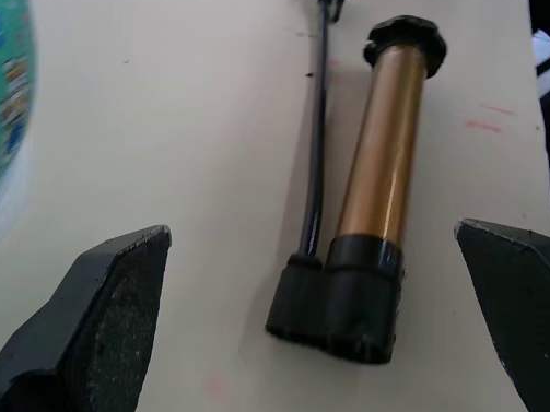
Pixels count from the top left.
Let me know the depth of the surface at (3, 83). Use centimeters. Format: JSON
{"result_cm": 12.9}
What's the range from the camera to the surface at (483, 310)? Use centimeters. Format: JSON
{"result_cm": 9.3}
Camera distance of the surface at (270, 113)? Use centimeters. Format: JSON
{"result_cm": 21.6}
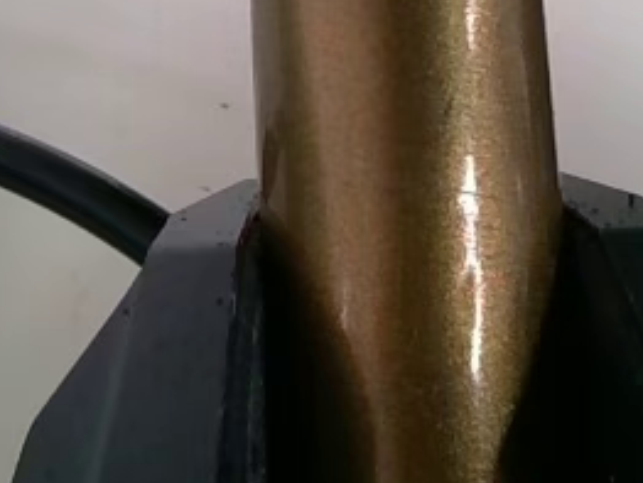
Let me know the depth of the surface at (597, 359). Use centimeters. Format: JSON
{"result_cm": 7.1}
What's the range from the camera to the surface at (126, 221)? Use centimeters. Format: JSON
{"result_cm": 11.8}
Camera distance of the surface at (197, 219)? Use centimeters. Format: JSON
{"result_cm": 8.2}
